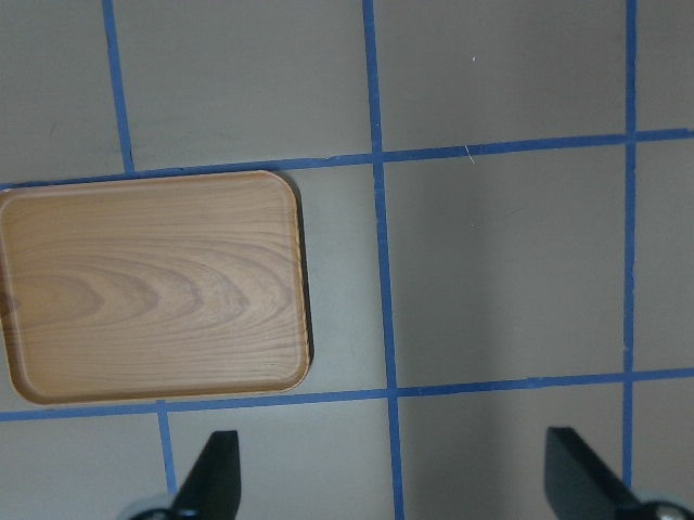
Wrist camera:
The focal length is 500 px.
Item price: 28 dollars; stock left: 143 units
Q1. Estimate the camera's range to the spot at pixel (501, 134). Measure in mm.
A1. 475 mm.

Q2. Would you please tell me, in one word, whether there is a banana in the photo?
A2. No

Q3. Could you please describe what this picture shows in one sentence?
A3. A brown wood-grain tray with rounded corners lies on a grey surface marked with a grid of blue lines, with two dark gripper fingers visible at the bottom edge.

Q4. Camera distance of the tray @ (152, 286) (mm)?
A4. 499 mm.

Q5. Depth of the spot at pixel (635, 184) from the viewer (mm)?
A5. 479 mm.

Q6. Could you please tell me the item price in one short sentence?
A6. The item price is 28 dollars.

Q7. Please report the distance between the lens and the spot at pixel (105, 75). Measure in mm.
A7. 472 mm.

